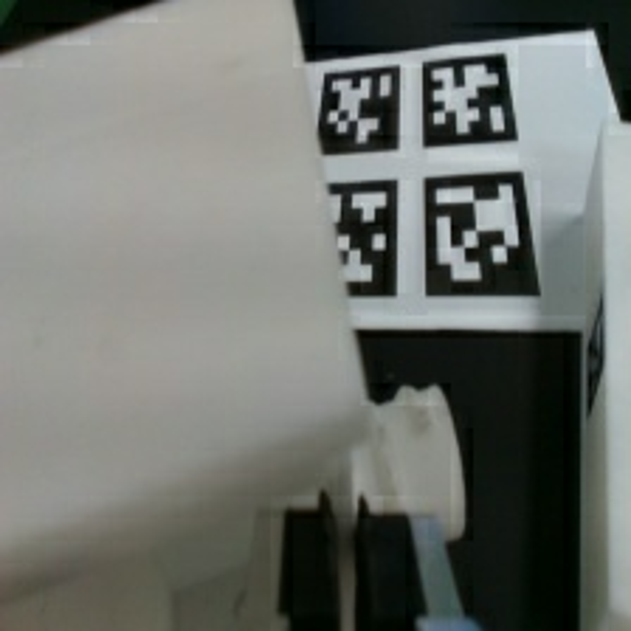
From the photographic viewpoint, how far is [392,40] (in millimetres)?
291

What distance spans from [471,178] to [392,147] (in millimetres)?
44

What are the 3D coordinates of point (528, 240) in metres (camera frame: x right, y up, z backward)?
(0.096, 0.018, -0.206)

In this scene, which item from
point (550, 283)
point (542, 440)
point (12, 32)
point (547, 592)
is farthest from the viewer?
point (12, 32)

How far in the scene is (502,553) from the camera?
154 millimetres

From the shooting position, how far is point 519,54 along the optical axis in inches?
10.32

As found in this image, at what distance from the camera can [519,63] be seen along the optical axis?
0.850 feet

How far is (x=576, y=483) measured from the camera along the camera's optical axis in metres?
0.160

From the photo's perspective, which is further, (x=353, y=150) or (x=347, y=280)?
(x=353, y=150)

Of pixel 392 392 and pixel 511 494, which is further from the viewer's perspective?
pixel 392 392

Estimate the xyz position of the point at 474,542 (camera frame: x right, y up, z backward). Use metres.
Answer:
(0.054, -0.046, -0.157)

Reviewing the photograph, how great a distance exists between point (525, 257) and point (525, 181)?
0.030 m

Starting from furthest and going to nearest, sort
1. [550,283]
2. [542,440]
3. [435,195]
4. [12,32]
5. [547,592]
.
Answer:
[12,32] > [435,195] > [550,283] > [542,440] > [547,592]

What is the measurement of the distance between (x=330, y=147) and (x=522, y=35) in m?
0.123

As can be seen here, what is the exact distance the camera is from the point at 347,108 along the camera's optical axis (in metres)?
0.270

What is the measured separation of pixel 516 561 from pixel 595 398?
4.1 centimetres

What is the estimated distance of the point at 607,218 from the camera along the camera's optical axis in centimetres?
16.5

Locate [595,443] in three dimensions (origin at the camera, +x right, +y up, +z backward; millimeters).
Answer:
(90, -24, -145)

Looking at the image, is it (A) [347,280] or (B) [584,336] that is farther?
(A) [347,280]

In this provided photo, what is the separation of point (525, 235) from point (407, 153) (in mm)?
67

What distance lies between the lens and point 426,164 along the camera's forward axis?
0.238 m

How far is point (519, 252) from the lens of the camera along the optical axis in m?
0.204

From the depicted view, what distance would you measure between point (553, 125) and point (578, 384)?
95 millimetres
